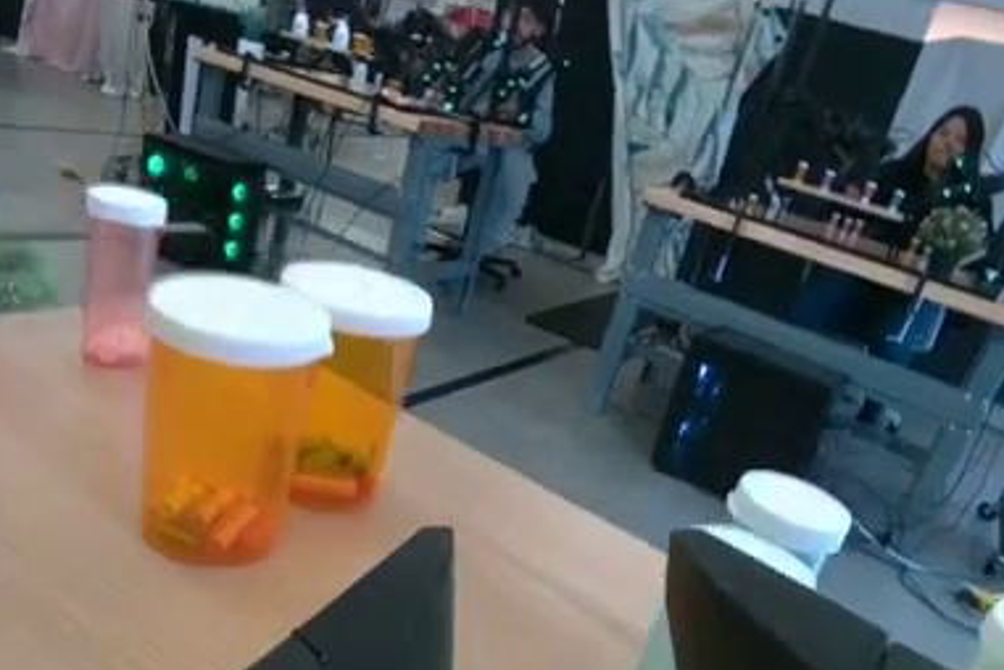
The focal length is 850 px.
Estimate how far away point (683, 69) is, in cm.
423.3
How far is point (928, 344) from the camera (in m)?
2.995
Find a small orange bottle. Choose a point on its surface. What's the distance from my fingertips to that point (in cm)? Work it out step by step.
Where the fingertips would meet: at (560, 580), depth ≈ 10.9 cm
Small orange bottle: at (243, 336), depth ≈ 20.2 cm
Forward = object depth - fingertip depth = 20.2 - 10.9 = 9.3 cm
Right of the fingertips ≈ -6.6 cm
Down from the fingertips ≈ -4.2 cm
Straight-line distance = √(forward² + right² + down²) = √(9.3² + (-6.6)² + (-4.2)²) = 12.2 cm
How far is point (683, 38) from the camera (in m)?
4.204
